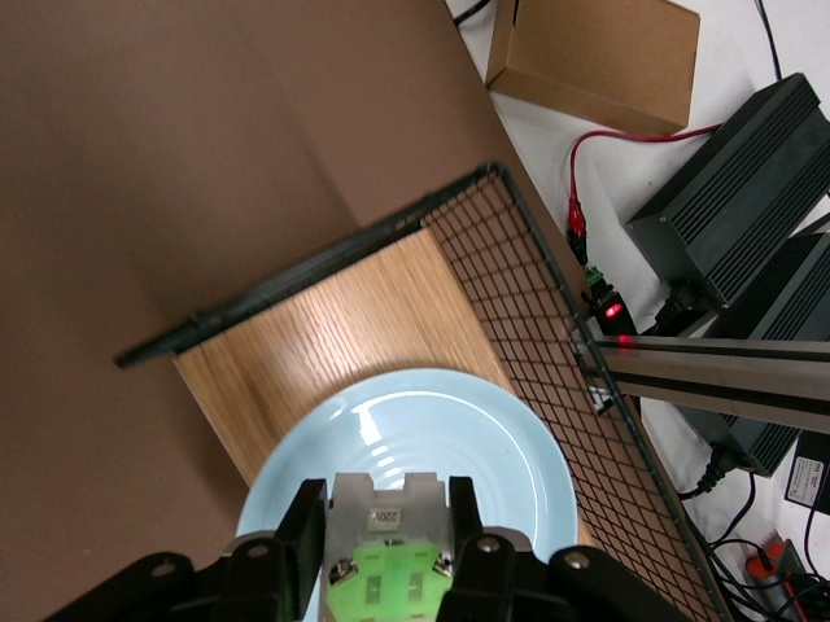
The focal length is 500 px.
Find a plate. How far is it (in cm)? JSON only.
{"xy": [442, 421], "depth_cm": 28.1}
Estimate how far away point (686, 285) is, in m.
0.501
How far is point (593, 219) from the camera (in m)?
0.510
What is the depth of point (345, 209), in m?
0.431
